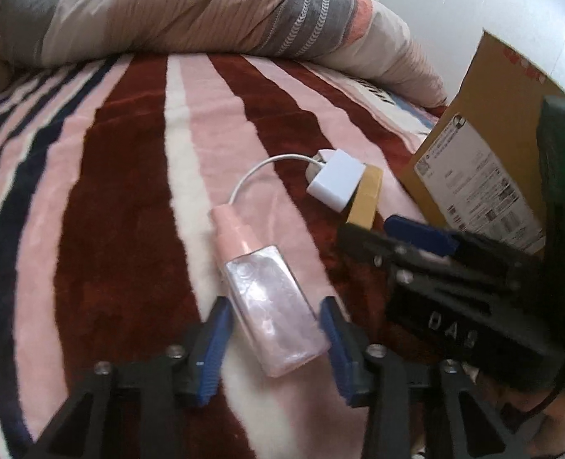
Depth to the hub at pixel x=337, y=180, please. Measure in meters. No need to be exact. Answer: 0.17 m.
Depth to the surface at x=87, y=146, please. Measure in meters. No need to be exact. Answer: 0.15 m.
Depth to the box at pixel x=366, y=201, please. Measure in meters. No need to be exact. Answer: 0.18 m.
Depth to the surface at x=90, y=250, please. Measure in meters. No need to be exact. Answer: 0.11 m.
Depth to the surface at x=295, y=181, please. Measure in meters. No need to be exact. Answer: 0.19 m.
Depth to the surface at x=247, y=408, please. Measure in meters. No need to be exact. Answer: 0.09 m.
